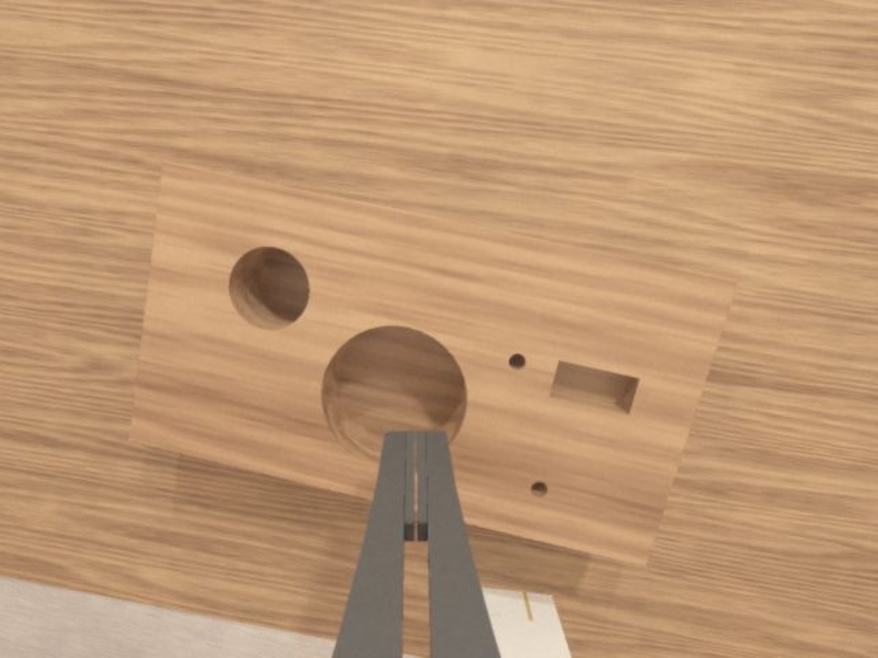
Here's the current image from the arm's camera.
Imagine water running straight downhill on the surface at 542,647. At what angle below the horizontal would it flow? approx. 90 deg
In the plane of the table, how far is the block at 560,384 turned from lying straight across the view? approx. 13 deg
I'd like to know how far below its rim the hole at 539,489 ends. approx. 6 mm
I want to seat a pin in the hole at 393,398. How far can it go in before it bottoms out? approx. 25 mm
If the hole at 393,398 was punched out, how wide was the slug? approx. 47 mm
